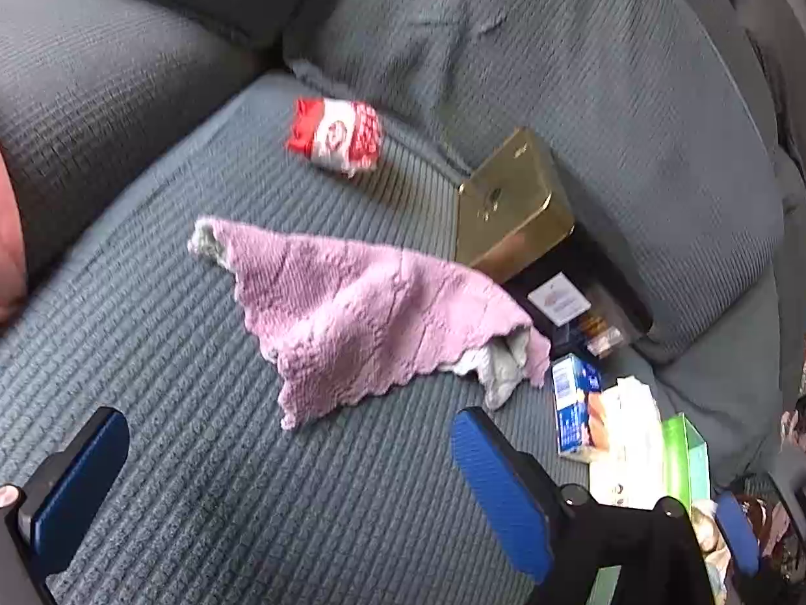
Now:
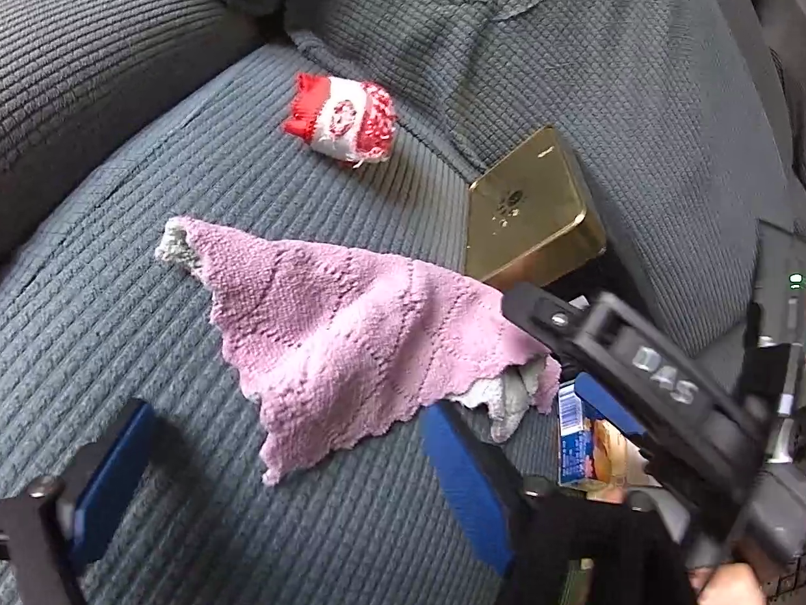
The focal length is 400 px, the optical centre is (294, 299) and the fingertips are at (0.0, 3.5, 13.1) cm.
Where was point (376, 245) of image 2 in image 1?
[371, 240]
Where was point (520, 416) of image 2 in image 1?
[512, 385]
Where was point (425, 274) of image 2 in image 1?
[413, 261]
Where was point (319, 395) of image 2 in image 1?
[324, 350]
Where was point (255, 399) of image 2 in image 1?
[273, 357]
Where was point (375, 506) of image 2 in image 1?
[380, 456]
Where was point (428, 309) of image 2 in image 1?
[417, 290]
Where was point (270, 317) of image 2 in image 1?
[283, 294]
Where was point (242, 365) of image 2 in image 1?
[261, 333]
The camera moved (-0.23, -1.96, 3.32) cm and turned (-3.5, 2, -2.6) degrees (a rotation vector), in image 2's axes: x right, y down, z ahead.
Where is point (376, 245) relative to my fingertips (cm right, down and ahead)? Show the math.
Same point in image 1: (371, 240)
Lens distortion: small
Corrected for the turn = (371, 240) rotated by (3.5, -2, 2.6) degrees = (361, 219)
Shift in y = 219 − 245 = -26 px
Pixels from centre = 219 − 299 = -80 px
Depth = (focal length × move down − pixels from centre × move ahead) ÷ shift = (400 × (-1.96) − (-80) × 3.32) ÷ (-26) = (-784 − (-265.6)) ÷ (-26) = -518.4 ÷ (-26) = 19.9 cm
Right of the camera = (x − centre x) × depth ÷ focal length = (376 − 294) × 19.9 ÷ 400 = 4.1 cm
Down from the camera = (y − centre y) × depth ÷ focal length = (245 − 299) × 19.9 ÷ 400 = -2.7 cm
From the fingertips = (right, down, depth) − fingertips = (4.1, -2.7, 19.9) − (0.0, 3.5, 13.1) = (4.1, -6.2, 6.8) cm
Would the fingertips close on that exact spot? no
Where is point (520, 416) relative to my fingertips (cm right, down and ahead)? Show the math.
Same point in image 1: (512, 385)
Lens distortion: too large to triangulate
Estimated depth ≈ 19.7 cm
Right of the camera ≈ 13.0 cm
Down from the camera ≈ 6.7 cm
From the fingertips = (right, down, depth) − fingertips = (13.0, 6.7, 19.7) − (0.0, 3.5, 13.1) = (13.0, 3.2, 6.6) cm
Would the fingertips close on that exact spot? no
